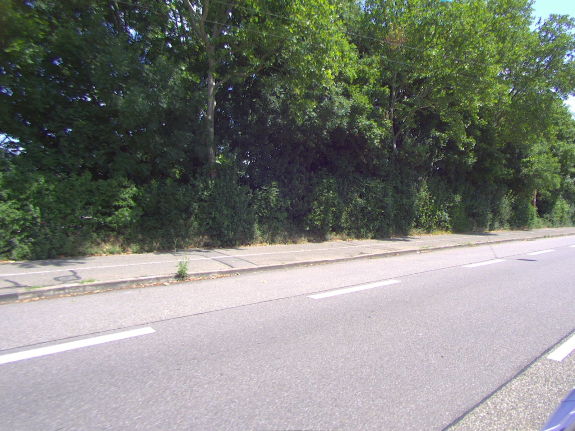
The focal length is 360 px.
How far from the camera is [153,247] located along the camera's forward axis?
11.5m

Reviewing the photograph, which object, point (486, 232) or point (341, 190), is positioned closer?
point (341, 190)

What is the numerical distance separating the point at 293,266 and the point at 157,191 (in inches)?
205

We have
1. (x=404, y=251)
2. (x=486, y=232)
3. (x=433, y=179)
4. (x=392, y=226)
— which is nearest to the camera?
(x=404, y=251)

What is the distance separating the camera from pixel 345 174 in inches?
697

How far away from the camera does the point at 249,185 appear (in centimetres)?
1526

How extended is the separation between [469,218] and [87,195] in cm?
2437

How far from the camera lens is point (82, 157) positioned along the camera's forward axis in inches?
434

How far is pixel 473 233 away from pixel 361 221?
32.8ft

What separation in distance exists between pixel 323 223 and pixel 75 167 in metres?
9.90

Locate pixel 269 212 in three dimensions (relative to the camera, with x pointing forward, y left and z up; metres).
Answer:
(14.39, 0.70, 0.11)

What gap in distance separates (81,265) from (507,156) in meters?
30.5

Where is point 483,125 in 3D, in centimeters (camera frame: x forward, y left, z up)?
(2627, -1475, 647)

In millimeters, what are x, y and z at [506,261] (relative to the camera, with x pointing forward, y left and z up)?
(11407, -7137, -1448)

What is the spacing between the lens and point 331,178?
1699cm

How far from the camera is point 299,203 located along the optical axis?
50.4ft

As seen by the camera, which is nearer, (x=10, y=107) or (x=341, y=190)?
(x=10, y=107)

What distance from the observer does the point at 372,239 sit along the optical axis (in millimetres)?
17960

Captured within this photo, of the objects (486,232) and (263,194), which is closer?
(263,194)

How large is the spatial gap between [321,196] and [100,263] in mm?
9537

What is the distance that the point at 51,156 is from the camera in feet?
34.5

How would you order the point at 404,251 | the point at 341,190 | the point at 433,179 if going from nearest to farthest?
the point at 404,251, the point at 341,190, the point at 433,179

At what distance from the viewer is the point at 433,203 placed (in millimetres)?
21941
